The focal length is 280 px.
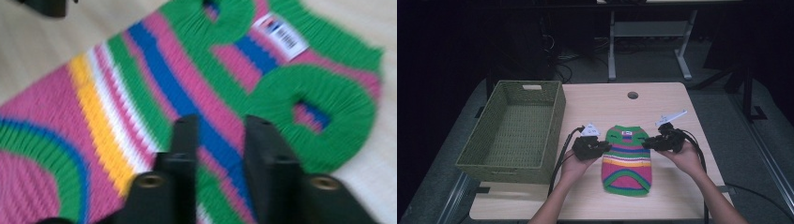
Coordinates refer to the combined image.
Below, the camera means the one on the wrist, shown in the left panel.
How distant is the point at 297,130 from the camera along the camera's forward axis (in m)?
0.16

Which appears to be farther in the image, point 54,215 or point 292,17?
point 292,17

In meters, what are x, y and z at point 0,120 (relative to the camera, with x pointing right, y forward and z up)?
(-0.149, 0.205, -0.007)

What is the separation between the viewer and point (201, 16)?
21.0 cm

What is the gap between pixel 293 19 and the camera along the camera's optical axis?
0.642 feet

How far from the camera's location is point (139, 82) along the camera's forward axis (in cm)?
19.7

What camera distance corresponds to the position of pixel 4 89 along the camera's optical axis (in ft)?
0.76

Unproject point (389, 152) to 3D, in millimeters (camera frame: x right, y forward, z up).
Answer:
(104, 152, -22)

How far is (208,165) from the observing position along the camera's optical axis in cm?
16.1

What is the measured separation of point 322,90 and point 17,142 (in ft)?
0.68

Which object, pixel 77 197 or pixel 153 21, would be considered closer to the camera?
pixel 77 197

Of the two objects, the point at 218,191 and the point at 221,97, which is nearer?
the point at 218,191

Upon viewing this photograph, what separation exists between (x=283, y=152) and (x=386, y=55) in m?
0.14

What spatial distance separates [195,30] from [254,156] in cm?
14.0

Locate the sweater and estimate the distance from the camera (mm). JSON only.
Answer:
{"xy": [146, 91], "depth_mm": 193}

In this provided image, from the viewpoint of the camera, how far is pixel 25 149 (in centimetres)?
19.2

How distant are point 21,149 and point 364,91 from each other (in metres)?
0.23

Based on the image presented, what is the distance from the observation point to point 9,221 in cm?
17.3
